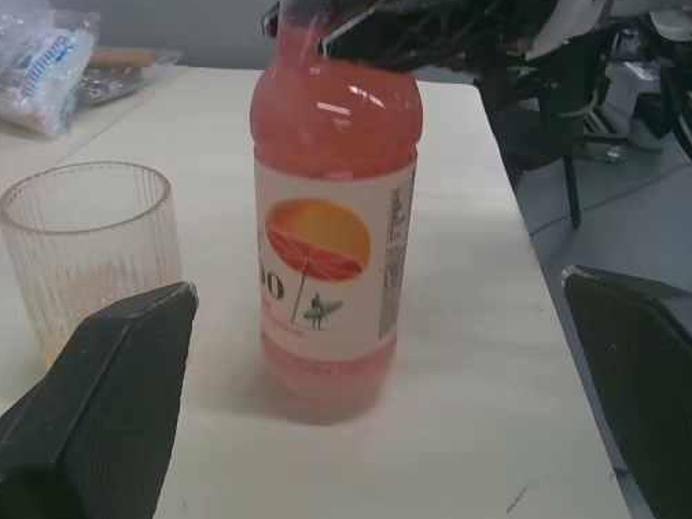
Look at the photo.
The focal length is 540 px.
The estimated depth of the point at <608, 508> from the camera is 0.212 meters.
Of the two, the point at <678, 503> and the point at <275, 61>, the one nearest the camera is the point at <678, 503>.
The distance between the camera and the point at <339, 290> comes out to 0.205 meters.
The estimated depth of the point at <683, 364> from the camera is 0.069 meters.
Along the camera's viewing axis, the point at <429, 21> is 0.164 meters out.
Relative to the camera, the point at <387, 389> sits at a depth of 0.260 meters.
